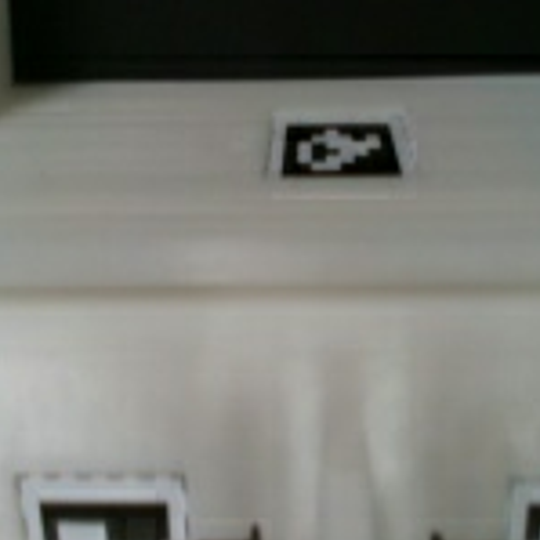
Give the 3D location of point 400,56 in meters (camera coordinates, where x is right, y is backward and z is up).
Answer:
(0.028, -0.124, 0.026)

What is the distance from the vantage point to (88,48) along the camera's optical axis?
128 millimetres

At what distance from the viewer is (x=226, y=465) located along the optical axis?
0.081 metres

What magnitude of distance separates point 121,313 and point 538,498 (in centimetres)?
5.9

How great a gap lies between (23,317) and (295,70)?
0.223 ft

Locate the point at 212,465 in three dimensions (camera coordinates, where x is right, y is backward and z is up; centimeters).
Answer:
(-0.8, -8.1, -1.6)

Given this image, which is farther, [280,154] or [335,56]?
[335,56]

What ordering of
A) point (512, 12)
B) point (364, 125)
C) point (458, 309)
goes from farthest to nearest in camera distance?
1. point (512, 12)
2. point (364, 125)
3. point (458, 309)

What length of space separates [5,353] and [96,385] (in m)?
0.012

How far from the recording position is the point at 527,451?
3.08 inches

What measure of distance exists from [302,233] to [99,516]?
40 millimetres

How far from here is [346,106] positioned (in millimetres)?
103

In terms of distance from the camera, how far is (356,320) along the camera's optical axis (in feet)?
0.249

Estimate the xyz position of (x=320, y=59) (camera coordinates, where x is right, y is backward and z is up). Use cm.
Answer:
(1.1, -12.5, 2.6)

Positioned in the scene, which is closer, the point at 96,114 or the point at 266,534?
the point at 266,534

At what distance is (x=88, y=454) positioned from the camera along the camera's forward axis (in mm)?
85

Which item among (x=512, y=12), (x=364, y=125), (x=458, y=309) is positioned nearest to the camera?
(x=458, y=309)

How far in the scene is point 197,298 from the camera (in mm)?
73

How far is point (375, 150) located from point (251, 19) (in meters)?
0.045

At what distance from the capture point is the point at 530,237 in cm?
7.7

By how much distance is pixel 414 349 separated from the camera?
7.6cm

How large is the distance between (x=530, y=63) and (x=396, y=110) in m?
0.041

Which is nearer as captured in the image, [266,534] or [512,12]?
[266,534]
